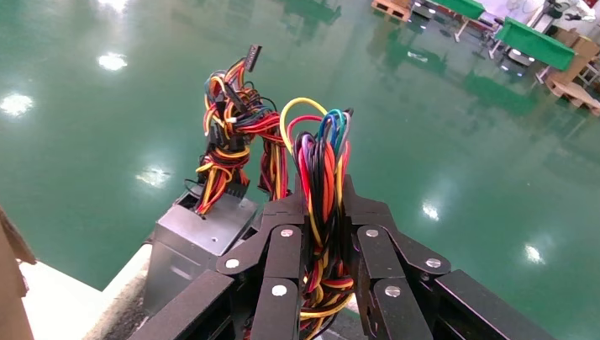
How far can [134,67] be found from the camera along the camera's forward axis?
2192 millimetres

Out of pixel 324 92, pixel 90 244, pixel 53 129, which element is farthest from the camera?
pixel 324 92

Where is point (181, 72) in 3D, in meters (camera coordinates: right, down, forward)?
(-0.744, -0.610, 2.320)

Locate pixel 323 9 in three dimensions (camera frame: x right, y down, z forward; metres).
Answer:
(0.263, -1.828, 4.233)

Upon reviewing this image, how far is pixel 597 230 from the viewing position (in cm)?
261.1

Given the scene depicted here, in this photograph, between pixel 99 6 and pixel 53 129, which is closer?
pixel 53 129

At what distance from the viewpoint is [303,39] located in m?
3.449

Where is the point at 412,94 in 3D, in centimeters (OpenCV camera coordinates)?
(100.6, -67.3, 330.8)

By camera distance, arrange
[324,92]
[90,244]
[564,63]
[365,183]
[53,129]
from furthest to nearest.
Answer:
[564,63] > [324,92] > [365,183] > [53,129] > [90,244]

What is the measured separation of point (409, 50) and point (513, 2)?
2.381 meters

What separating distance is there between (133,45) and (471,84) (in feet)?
10.911

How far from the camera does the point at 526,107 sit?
12.972ft

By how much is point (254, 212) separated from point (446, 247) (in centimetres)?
188.5

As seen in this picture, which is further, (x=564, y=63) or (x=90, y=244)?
(x=564, y=63)

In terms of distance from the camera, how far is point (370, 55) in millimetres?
3668

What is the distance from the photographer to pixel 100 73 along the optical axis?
6.690 ft

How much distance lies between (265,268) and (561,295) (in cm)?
249.0

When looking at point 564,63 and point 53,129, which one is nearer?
point 53,129

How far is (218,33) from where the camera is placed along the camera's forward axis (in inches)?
115.73

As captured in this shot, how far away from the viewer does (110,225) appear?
1399 millimetres

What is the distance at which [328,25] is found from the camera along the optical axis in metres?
3.923

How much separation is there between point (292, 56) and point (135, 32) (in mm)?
1220

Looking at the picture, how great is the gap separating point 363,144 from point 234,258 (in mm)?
2443
